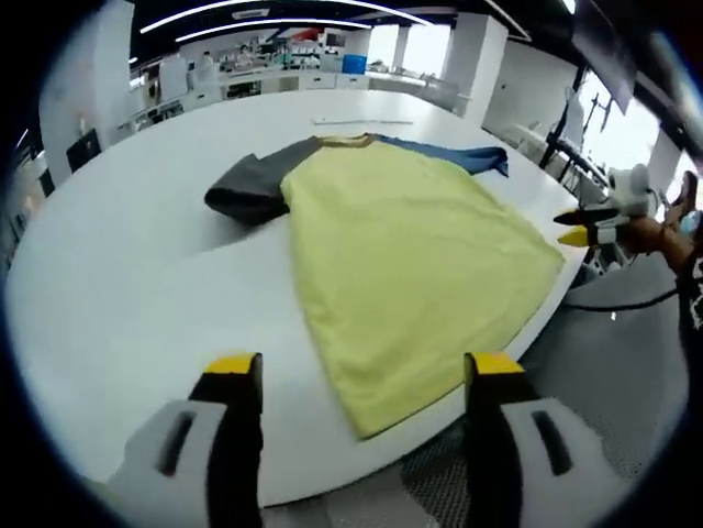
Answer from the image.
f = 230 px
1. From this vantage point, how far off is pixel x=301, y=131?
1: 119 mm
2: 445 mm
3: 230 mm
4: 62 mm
2
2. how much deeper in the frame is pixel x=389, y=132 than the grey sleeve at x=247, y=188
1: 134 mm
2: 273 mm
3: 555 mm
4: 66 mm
2
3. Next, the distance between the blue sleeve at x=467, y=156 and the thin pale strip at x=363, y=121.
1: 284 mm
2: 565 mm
1
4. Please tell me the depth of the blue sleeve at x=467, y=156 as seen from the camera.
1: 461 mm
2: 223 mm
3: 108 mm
1
